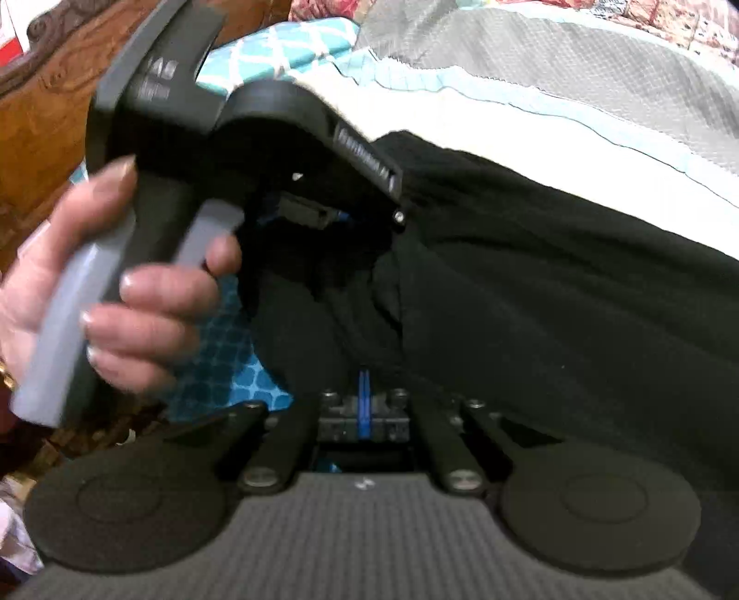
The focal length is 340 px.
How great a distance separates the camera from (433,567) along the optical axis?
0.112 ft

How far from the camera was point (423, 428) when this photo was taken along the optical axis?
0.245ft

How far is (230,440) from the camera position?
0.066 meters

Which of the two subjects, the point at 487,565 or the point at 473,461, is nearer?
the point at 487,565

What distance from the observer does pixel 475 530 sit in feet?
0.134

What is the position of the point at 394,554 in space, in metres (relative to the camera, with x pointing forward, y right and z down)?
(0.037, 0.004, 0.037)

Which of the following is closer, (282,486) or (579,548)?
(579,548)

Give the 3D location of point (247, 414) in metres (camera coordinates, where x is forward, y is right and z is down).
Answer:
(0.081, -0.031, 0.032)

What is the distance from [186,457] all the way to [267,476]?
0.060ft

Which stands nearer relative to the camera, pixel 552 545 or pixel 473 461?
pixel 552 545

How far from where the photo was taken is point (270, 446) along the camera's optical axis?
0.213 feet

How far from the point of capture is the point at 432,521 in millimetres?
44

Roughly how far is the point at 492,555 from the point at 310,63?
805 mm

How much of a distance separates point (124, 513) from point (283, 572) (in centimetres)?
2.9

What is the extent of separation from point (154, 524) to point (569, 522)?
65 millimetres

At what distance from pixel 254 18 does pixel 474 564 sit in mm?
1085

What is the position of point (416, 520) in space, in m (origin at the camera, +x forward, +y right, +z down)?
(0.044, 0.008, 0.036)

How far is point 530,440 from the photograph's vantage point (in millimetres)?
69

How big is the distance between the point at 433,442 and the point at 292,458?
0.097 feet

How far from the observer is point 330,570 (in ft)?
0.112

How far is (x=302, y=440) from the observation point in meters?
0.070
